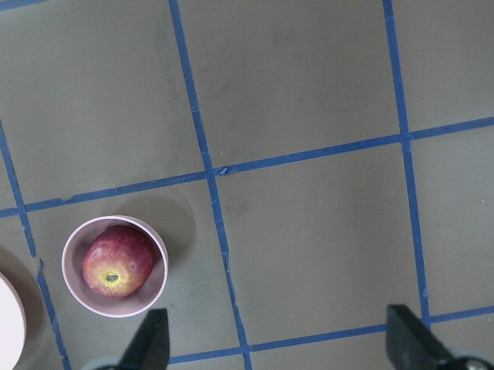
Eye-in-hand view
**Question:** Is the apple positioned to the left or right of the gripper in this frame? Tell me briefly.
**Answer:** The lateral correction needed for the apple is to the left.

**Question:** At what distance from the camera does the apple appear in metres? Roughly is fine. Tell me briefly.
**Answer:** From the viewpoint of this photo, the apple is 0.38 metres away.

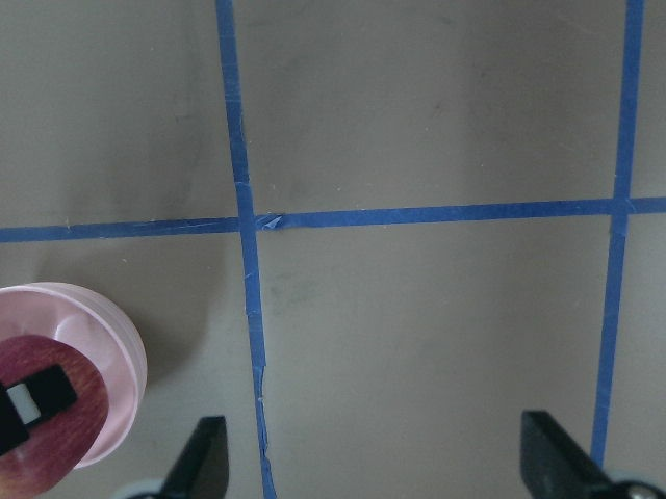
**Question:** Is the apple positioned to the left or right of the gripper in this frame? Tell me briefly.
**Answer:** The lateral correction needed for the apple is to the left.

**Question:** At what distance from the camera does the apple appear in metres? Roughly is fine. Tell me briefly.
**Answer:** From the viewpoint of this photo, the apple is 0.22 metres away.

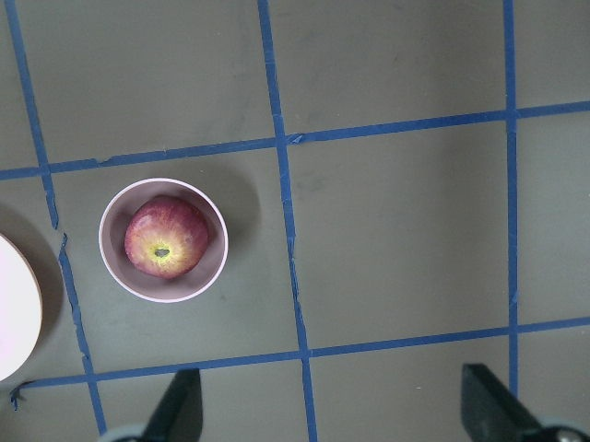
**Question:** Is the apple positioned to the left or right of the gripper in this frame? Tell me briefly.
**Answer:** The lateral correction needed for the apple is to the left.

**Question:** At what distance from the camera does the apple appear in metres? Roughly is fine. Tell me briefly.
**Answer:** From the viewpoint of this photo, the apple is 0.38 metres away.

